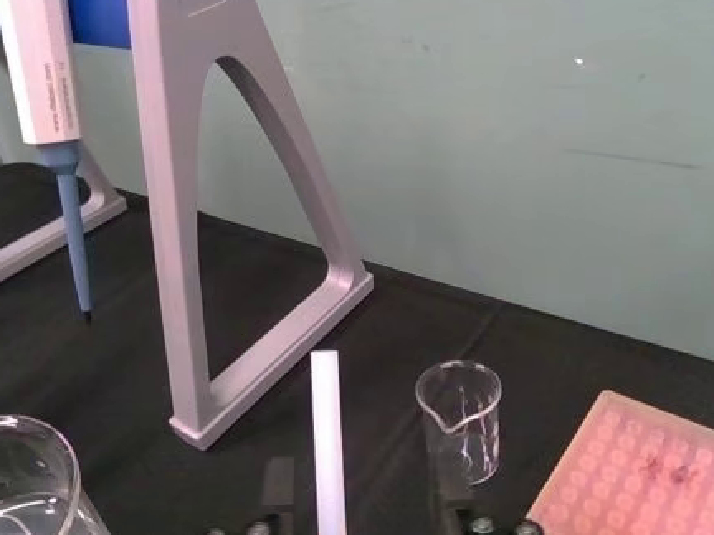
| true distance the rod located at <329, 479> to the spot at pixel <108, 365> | 11.9 in. |
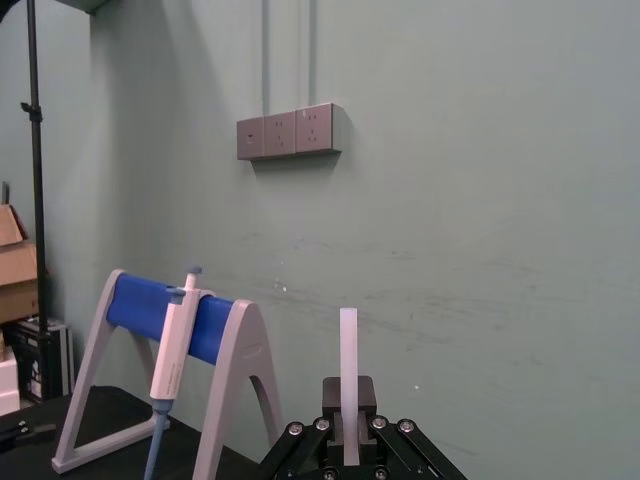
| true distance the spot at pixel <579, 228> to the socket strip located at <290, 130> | 20.8 in. |
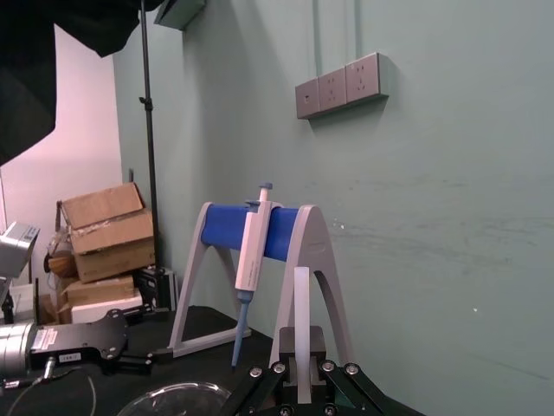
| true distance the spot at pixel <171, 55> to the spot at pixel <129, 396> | 60.0 in. |
